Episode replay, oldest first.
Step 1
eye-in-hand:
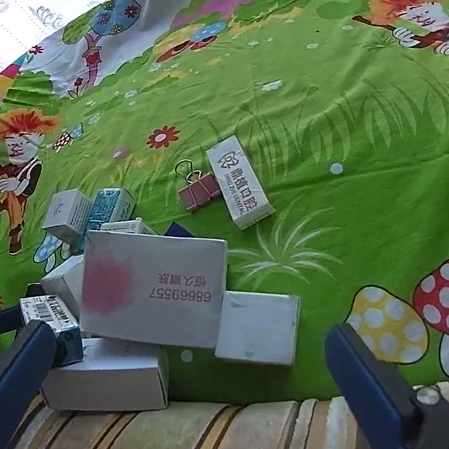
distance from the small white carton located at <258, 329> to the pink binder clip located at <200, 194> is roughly 5 inches
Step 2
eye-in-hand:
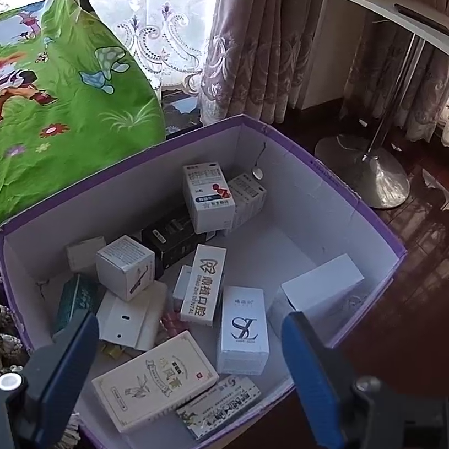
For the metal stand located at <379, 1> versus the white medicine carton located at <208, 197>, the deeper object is the metal stand.
